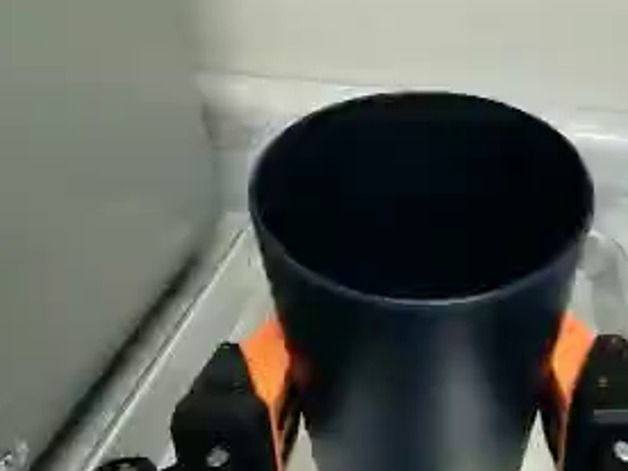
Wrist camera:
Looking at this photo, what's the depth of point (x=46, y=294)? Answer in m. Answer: about 0.24 m
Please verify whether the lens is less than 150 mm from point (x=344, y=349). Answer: yep
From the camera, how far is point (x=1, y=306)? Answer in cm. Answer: about 22 cm
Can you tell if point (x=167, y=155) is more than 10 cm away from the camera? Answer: yep
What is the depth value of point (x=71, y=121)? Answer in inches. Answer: about 9 in
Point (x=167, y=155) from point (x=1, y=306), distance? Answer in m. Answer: about 0.11 m
